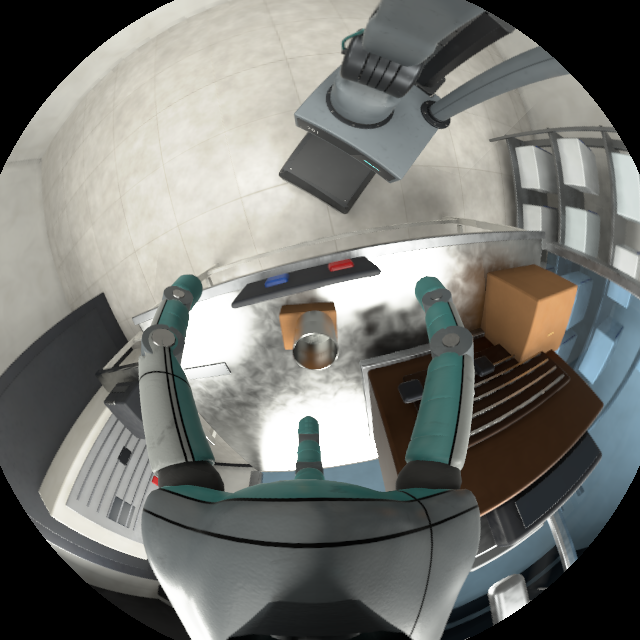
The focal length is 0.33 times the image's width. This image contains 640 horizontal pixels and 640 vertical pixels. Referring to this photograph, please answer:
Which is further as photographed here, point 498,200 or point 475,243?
point 498,200

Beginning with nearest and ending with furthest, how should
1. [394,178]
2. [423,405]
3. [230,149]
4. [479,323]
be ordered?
[423,405] < [394,178] < [479,323] < [230,149]

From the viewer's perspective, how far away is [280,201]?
4.071ft

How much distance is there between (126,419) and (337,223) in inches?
77.92

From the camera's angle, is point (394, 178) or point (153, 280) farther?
point (153, 280)

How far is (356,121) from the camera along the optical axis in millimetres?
317

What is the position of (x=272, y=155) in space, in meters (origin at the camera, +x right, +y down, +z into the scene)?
(-0.313, -1.085, 1.080)

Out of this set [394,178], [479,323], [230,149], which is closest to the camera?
[394,178]

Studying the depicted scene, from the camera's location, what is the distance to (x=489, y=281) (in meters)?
0.592

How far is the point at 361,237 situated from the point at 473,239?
0.928m

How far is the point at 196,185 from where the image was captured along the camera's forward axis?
111.9cm

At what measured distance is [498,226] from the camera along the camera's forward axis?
766mm

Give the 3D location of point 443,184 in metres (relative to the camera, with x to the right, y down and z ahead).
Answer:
(0.928, -1.018, 1.173)

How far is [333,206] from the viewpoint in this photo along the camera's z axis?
1.119m

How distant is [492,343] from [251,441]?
1264mm

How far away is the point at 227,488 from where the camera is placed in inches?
100.72

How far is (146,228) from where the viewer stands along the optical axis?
1.208m

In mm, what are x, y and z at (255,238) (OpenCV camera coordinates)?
(-447, -565, 1350)

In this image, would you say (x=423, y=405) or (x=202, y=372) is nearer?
(x=423, y=405)

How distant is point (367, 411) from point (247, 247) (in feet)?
4.176

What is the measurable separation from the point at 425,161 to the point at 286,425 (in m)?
1.904

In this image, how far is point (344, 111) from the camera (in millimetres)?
290

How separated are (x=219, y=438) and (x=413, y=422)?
3.045 metres
